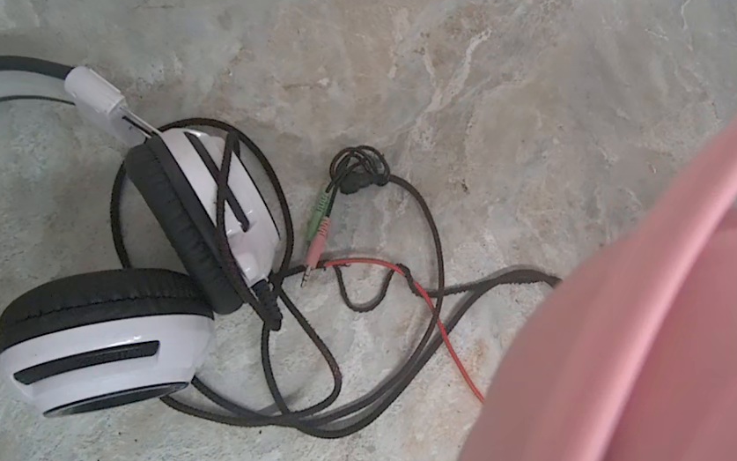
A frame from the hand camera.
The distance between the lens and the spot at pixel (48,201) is 16 in.
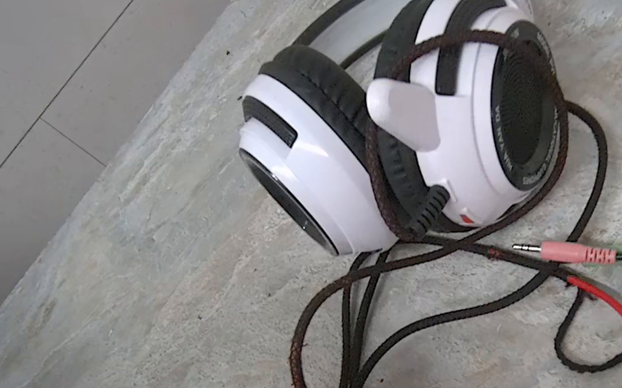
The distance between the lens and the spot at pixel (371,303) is 12 in.
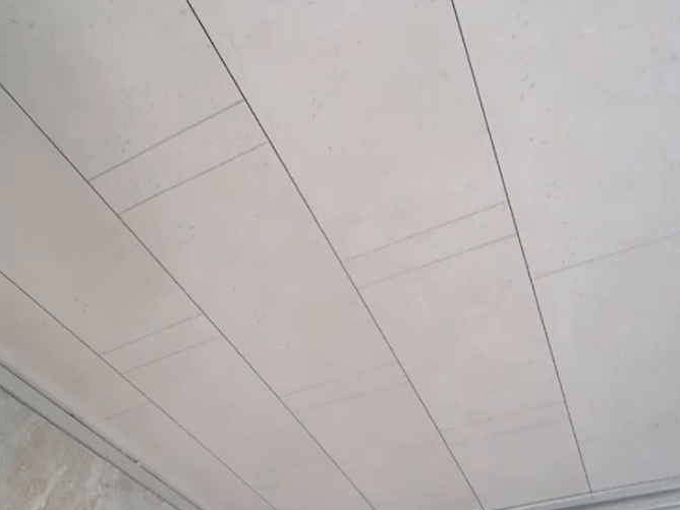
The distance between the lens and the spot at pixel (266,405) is 29 in.
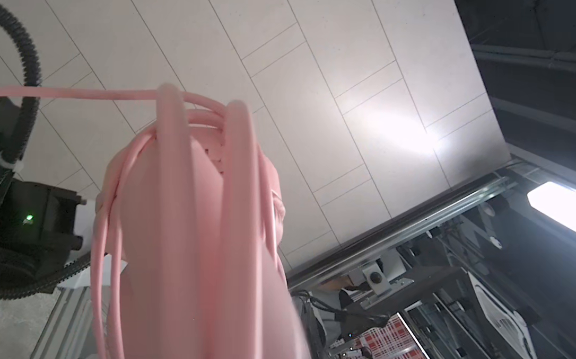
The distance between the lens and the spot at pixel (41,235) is 10 in.
